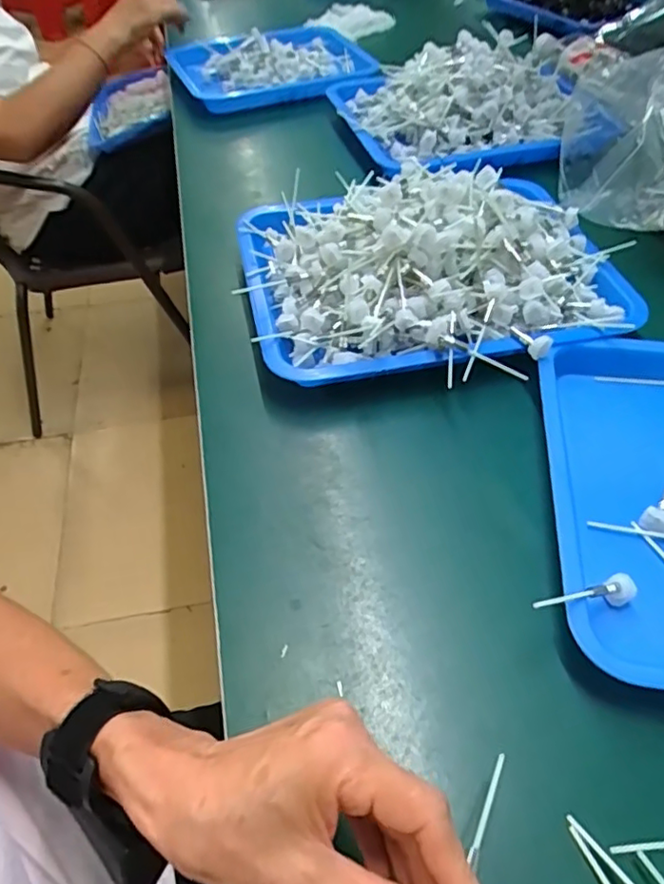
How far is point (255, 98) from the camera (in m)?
0.899
